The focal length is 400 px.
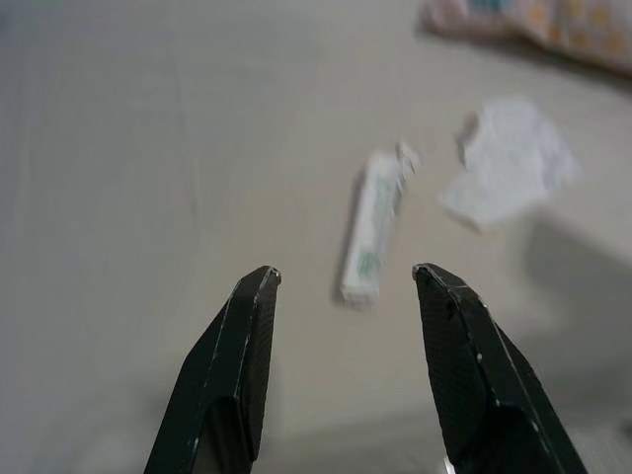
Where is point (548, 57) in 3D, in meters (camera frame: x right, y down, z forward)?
(0.239, -0.188, 0.421)

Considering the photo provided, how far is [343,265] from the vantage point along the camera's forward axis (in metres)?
0.365

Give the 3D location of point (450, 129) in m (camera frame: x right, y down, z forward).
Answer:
(0.131, -0.107, 0.404)

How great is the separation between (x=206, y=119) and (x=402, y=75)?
24.1cm

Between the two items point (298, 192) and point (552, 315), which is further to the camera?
point (298, 192)

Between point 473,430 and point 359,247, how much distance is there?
26.8 cm

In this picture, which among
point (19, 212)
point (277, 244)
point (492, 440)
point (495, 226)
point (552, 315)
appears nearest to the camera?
point (492, 440)

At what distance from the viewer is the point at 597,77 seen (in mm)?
402

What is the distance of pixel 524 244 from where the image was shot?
13.51 inches

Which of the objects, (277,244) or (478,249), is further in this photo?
(277,244)

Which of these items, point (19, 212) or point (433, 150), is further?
point (19, 212)

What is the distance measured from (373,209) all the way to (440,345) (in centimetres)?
26.6

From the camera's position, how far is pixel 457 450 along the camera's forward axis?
0.250ft

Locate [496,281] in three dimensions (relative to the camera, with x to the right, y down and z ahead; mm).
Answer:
(146, 39, 335)

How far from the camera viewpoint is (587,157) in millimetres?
369

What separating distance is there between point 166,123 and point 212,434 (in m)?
0.511

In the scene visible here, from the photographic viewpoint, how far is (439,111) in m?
0.419

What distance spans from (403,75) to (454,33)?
7.6 cm

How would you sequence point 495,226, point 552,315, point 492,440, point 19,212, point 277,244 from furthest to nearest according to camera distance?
1. point 19,212
2. point 277,244
3. point 495,226
4. point 552,315
5. point 492,440

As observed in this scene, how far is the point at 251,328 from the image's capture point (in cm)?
8.0

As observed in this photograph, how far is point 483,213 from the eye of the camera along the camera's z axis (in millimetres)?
354

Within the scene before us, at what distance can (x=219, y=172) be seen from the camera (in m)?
0.451

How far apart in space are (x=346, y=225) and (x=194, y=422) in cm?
32.4
